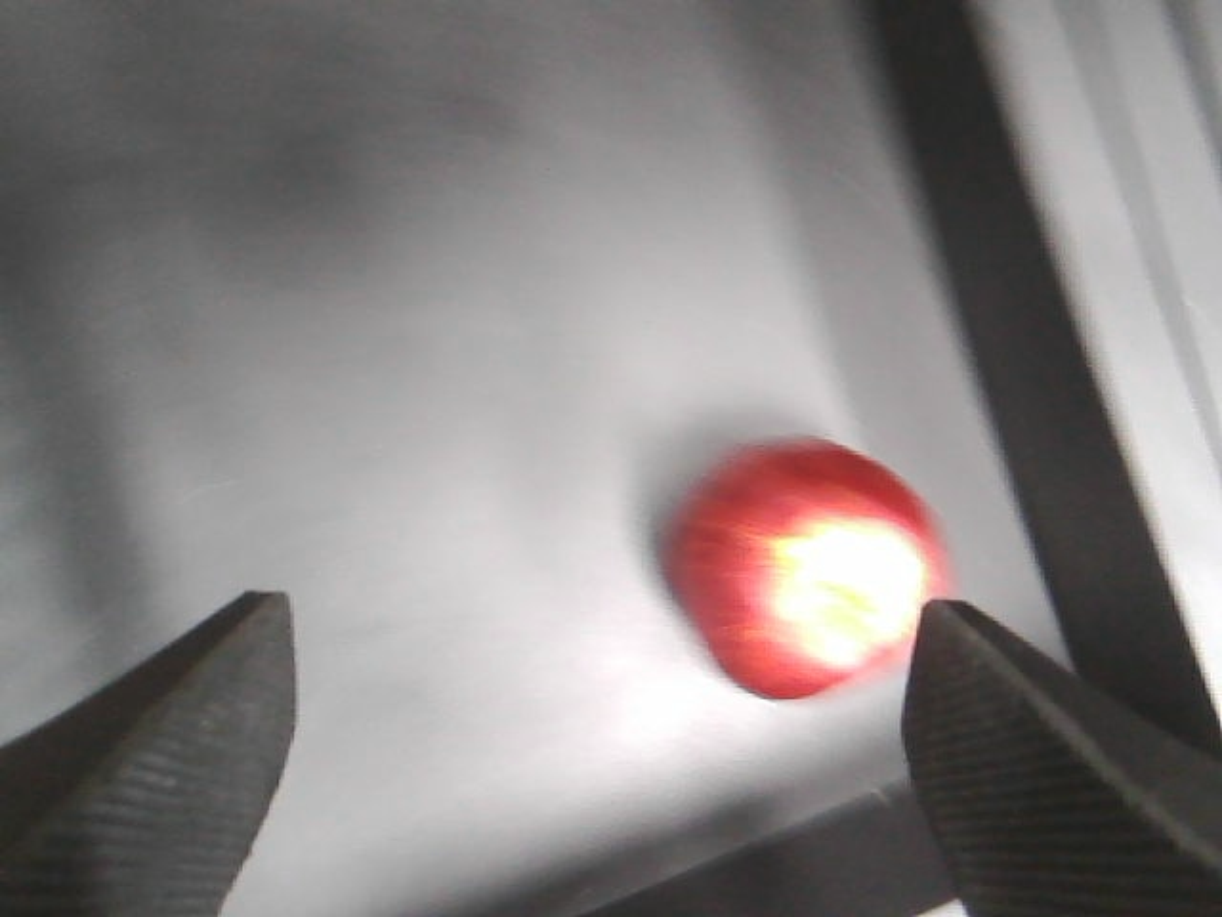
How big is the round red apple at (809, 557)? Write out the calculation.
Physical size ≈ 6.8 cm
Endpoints: (686, 607), (927, 510)
Size in the image = sqrt((927 - 686)^2 + (607 - 510)^2) = 260 px
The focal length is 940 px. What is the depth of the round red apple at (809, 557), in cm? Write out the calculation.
Depth = focal length * physical size / size in the image = 940 * 6.8 / 260 = 24.6 cm
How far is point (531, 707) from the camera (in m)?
0.315
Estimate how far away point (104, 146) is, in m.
0.305
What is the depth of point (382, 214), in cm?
31.2
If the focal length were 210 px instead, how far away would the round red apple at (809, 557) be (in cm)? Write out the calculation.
Depth = focal length * physical size / size in the image = 210 * 6.8 / 260 = 5.5 cm
